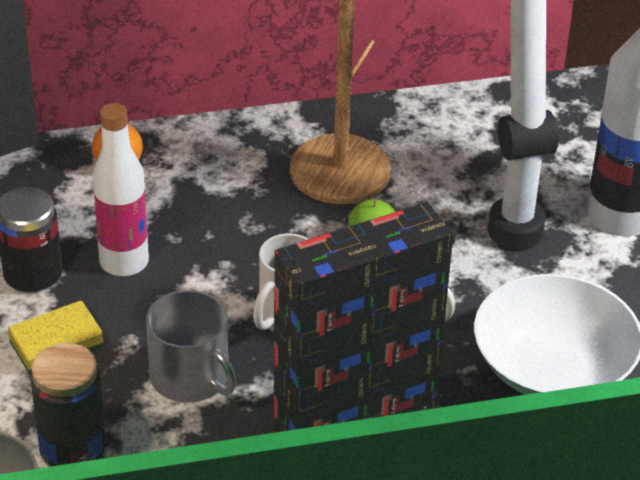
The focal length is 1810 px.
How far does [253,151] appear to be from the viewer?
2367 mm

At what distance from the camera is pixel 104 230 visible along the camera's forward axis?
2.146 metres

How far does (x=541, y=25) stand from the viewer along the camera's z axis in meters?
2.076

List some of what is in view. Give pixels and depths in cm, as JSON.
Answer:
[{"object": "jar", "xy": [29, 239], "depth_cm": 210.1}, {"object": "box", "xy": [361, 320], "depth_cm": 186.7}]

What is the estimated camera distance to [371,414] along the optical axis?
1.978 meters

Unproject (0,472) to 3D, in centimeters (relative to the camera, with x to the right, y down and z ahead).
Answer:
(-34.5, 25.1, 195.0)

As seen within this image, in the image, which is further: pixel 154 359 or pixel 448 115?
pixel 448 115

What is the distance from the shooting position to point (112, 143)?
2.067 meters

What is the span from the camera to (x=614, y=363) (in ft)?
6.803

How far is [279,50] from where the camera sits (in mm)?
2696

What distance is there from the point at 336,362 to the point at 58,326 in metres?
0.376

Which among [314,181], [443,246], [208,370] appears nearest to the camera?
[443,246]

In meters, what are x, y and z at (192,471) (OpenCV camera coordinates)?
(-0.119, 0.216, 1.687)

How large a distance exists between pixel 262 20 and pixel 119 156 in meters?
0.633

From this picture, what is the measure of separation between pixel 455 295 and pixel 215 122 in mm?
442

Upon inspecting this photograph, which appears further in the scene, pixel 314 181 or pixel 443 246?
pixel 314 181

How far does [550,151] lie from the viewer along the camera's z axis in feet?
7.044

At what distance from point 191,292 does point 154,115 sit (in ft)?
2.409
